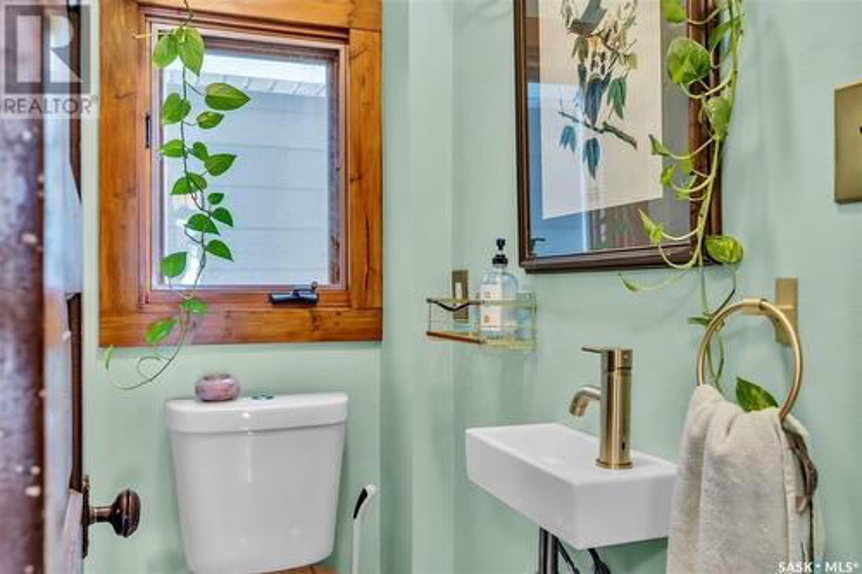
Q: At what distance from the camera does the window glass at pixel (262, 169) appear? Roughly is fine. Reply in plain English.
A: Looks like 7 feet.
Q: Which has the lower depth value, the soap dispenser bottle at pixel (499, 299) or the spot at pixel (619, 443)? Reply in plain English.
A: That's the spot at pixel (619, 443).
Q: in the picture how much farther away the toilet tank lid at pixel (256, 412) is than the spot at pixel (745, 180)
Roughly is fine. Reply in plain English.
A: Around 2 feet deeper.
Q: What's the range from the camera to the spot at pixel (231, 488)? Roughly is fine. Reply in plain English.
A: The depth is 6 feet.
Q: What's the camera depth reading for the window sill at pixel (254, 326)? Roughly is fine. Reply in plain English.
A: Roughly 7 feet from the viewpoint.
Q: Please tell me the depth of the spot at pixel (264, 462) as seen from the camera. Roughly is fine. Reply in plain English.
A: Close to 6 feet.
